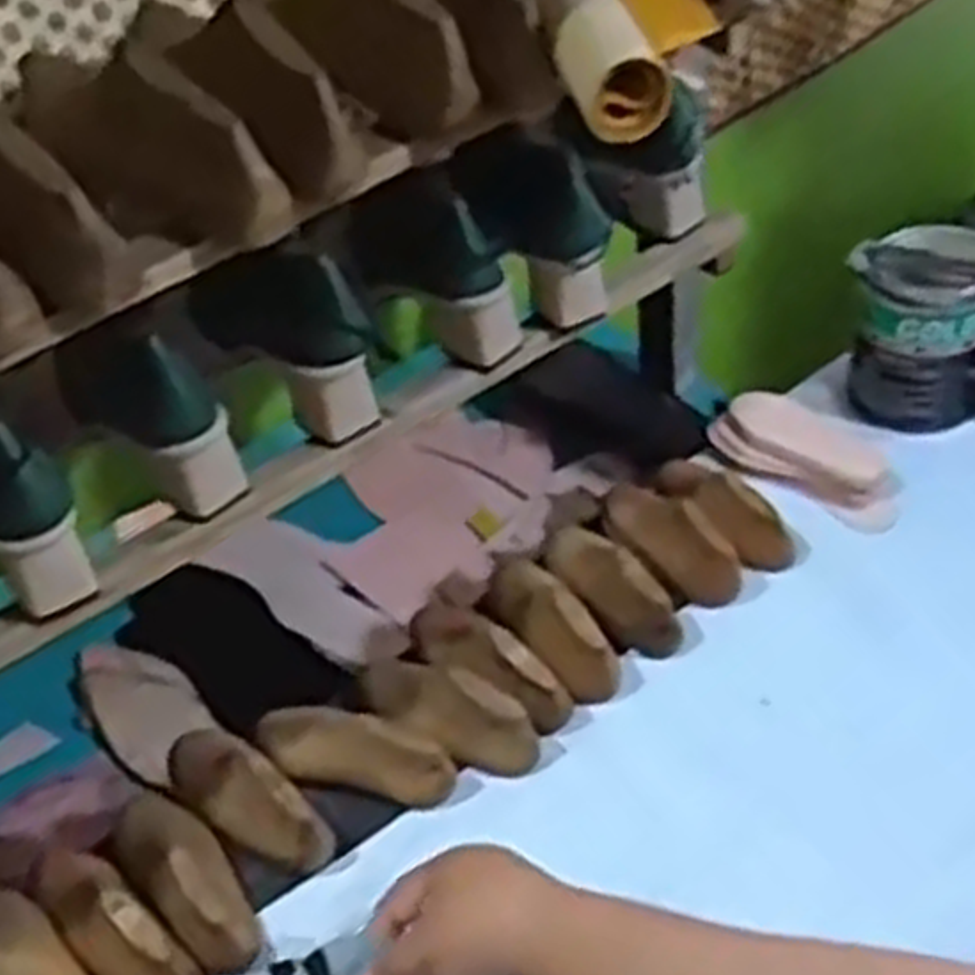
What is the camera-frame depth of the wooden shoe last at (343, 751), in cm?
88.8
